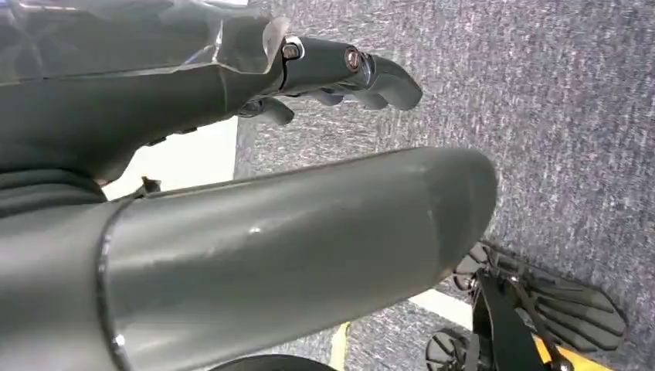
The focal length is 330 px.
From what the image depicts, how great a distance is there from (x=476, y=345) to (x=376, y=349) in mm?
441

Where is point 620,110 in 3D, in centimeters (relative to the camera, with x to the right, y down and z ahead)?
(36.3, -10.4, 41.9)

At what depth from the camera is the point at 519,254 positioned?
51.0 cm

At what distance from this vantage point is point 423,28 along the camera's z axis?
610 mm

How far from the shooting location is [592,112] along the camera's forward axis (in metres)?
0.439

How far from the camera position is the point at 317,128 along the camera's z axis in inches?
32.04

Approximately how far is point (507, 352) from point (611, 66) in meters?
0.385

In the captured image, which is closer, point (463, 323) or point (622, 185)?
point (622, 185)

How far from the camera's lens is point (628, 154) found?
1.365ft

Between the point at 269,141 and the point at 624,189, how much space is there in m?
0.782

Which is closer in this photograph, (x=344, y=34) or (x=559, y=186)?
(x=559, y=186)

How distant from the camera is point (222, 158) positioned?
1.070 meters

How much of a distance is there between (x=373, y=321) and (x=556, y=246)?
1.313ft

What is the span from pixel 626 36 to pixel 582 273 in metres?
0.311

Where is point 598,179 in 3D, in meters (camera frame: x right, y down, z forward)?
(0.349, -0.016, 0.438)

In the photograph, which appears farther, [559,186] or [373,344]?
[373,344]

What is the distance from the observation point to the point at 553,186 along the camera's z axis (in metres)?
0.474

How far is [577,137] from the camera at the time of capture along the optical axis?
451 mm

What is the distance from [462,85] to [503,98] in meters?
0.075

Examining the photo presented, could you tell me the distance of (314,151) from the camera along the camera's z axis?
0.827 m

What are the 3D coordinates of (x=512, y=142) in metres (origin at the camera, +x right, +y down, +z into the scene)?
(0.273, -0.075, 0.511)
